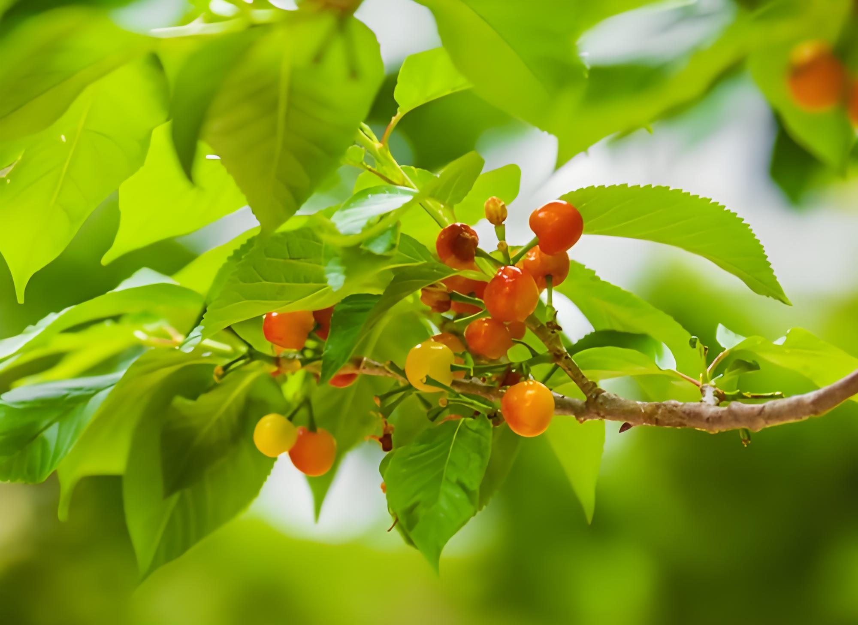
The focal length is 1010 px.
(1) From the camera's point of view, is the green leaf at pixel (300, 276) or the spot at (282, 183) farther away?
Solution: the green leaf at pixel (300, 276)
(2) From the camera's point of view, is the spot at (233, 153) or the spot at (663, 225) farther away?
Solution: the spot at (663, 225)
(3) The red cherry at pixel (511, 294) — depth? No need to be exact.
Solution: 29 cm
(4) Work out how far the cluster of cherries at pixel (443, 347) is from the camera's viewpoint. No need to be exact.
Solution: 32 cm
(5) How far are the green leaf at pixel (300, 276) and the spot at (663, 225) from each other? No need to be exact.
Solution: 11 cm
(6) I want to know how far the spot at (718, 217) is from the camera. No need to be exact.
Solution: 31 cm
(7) Kindly provide the distance between the red cherry at pixel (511, 294) and the spot at (718, 217). No need to be exact.
Solution: 7 cm
